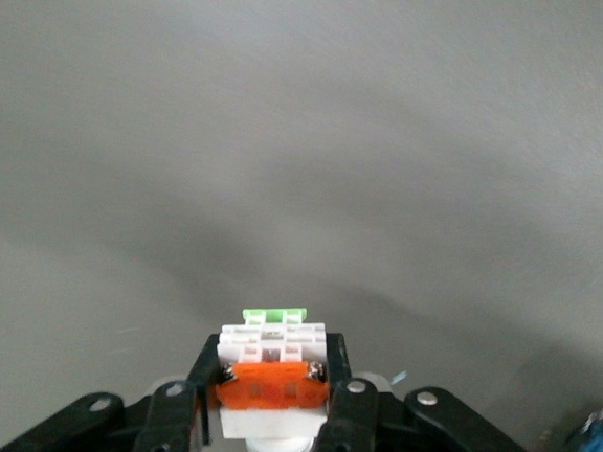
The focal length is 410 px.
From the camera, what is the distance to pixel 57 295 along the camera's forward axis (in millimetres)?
259

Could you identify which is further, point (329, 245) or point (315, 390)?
point (329, 245)

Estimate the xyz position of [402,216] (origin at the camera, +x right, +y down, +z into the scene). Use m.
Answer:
(0.052, -0.005, 0.209)

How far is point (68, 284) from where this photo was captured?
0.255 m

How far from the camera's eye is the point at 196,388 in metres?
0.122

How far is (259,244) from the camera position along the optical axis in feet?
0.742

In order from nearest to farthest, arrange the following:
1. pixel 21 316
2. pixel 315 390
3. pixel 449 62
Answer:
pixel 315 390
pixel 449 62
pixel 21 316

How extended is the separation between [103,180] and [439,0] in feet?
0.630

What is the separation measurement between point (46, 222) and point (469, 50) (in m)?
0.247

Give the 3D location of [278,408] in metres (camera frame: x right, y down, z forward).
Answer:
(-0.007, 0.059, 0.132)

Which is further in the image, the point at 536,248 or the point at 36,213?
the point at 36,213

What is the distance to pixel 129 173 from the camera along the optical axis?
0.221 metres

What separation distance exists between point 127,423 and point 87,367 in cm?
20.0

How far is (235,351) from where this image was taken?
5.34 inches

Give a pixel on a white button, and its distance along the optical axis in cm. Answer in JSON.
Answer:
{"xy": [273, 423], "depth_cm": 13.5}

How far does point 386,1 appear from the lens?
17.5cm

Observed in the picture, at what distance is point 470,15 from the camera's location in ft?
0.568

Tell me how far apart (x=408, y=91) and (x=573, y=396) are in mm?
200
